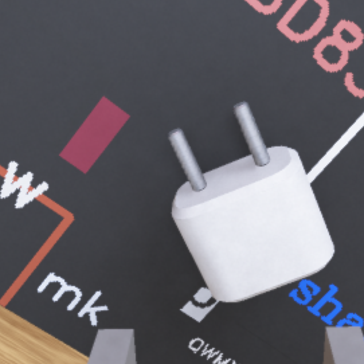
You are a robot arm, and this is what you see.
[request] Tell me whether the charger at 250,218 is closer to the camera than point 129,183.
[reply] Yes
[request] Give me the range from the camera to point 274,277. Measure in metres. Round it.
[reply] ~0.17 m
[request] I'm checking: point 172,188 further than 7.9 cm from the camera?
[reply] Yes
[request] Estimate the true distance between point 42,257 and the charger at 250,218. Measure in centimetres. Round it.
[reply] ~7 cm
